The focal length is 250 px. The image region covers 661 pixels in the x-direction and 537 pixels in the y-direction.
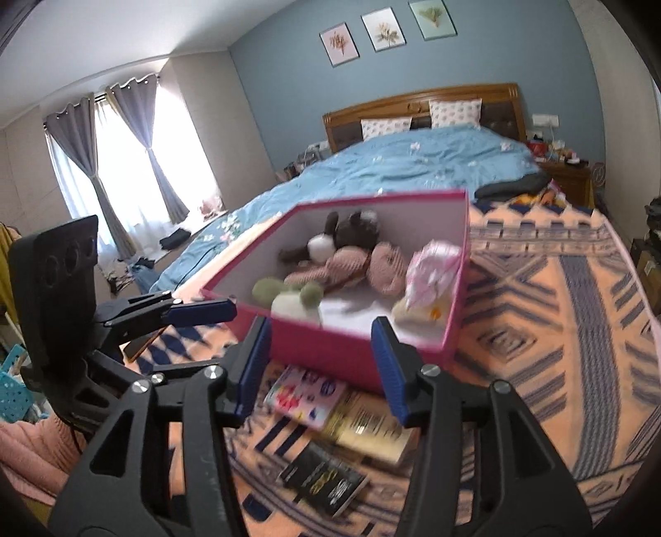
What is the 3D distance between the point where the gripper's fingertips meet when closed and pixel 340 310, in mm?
212

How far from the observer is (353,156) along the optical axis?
65.40 inches

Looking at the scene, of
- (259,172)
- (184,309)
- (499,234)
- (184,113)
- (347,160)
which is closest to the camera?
(184,309)

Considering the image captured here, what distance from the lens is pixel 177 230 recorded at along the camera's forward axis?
2.223 meters

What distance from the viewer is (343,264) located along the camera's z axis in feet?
1.070

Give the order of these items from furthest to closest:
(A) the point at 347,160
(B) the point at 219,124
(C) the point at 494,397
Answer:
(B) the point at 219,124 → (A) the point at 347,160 → (C) the point at 494,397

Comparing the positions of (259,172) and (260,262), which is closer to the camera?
(260,262)

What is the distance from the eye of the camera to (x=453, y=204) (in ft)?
0.963

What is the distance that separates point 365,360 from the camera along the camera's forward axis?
17.6 cm

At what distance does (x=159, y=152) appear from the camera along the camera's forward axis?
2023 mm

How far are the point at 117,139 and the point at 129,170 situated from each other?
14.64 inches

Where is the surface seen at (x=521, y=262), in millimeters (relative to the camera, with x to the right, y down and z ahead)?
(284, 6, 276)

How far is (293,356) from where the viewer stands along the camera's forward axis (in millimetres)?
251

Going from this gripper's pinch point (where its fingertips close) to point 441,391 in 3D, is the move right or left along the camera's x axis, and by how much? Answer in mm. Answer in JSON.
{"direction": "right", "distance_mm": 36}

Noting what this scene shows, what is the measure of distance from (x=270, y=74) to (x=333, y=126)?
996 millimetres

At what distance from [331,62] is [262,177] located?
152.9cm

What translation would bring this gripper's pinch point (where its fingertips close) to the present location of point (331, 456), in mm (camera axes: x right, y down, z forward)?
(8, 129, 36)

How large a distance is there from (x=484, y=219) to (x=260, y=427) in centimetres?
47.3

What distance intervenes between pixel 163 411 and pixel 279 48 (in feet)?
9.629

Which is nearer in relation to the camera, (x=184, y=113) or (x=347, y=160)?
(x=347, y=160)

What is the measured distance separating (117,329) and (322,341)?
15.9 cm

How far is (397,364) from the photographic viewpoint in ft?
0.263

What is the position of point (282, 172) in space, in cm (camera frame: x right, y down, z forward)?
(-44.4, -102.3, 286.8)

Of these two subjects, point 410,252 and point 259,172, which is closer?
point 410,252

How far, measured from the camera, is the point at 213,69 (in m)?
2.106

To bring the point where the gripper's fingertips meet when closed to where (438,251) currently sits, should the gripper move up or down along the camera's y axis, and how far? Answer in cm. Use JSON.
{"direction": "up", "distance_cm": 4.3}

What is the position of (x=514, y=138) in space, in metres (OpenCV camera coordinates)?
(1.416, -0.879, 1.293)
